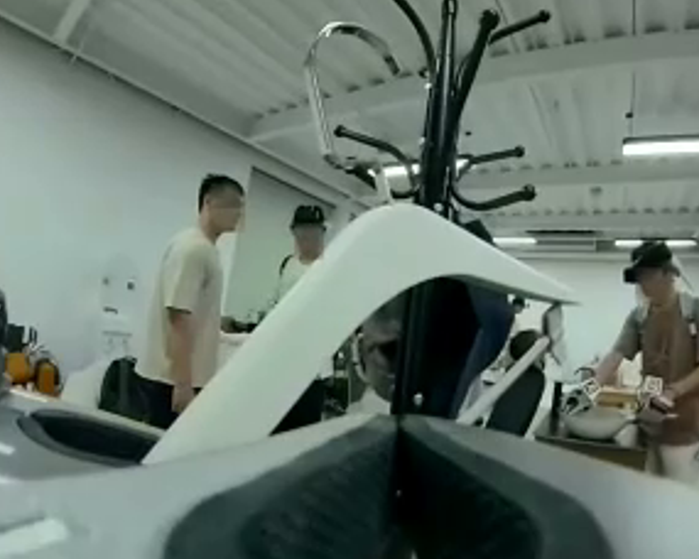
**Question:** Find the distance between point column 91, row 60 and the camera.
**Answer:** About 7.8ft.

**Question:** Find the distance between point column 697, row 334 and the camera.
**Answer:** About 3.8ft.

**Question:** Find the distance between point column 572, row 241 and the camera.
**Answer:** About 14.1ft.

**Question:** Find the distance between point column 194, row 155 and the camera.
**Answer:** About 11.0ft.

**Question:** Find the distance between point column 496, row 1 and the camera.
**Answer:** About 5.3ft.

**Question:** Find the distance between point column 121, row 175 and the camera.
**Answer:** About 9.4ft.

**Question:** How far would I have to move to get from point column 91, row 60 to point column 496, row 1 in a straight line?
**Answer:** About 9.8ft.

